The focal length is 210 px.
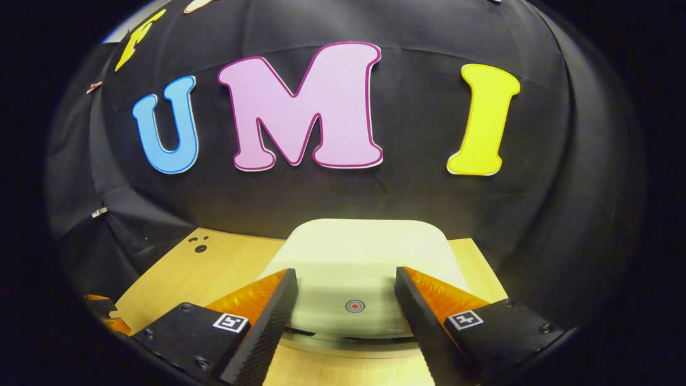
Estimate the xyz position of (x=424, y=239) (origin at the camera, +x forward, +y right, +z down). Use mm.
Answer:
(233, 101, 66)

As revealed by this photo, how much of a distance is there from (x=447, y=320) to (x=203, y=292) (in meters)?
0.612

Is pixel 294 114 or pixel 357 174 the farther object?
pixel 357 174

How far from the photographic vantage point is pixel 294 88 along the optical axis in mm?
339

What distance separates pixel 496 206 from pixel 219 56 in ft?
2.801

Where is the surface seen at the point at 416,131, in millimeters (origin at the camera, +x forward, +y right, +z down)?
(377, 150, -140)

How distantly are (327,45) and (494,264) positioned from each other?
0.975 m

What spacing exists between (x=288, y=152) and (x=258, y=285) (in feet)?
1.175

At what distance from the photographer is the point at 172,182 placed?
0.498m

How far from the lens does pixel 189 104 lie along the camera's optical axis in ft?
1.150

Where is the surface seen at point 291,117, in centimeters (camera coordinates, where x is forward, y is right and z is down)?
(37.4, -10.4, -17.1)

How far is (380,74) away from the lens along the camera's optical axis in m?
0.312

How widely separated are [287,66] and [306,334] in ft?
1.484

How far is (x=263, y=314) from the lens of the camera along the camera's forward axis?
0.080m

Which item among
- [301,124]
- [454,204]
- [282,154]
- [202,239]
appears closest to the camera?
[301,124]

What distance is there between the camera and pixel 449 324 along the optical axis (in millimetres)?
62

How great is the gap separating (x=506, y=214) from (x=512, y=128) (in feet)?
1.049

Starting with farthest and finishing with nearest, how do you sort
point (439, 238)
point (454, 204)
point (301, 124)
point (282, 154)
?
1. point (454, 204)
2. point (282, 154)
3. point (301, 124)
4. point (439, 238)

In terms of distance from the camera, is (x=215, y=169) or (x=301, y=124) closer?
(x=301, y=124)

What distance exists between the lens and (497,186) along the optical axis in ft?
1.405

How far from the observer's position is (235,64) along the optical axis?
305mm

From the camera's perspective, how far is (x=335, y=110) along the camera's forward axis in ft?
1.182

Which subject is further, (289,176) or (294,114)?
(289,176)
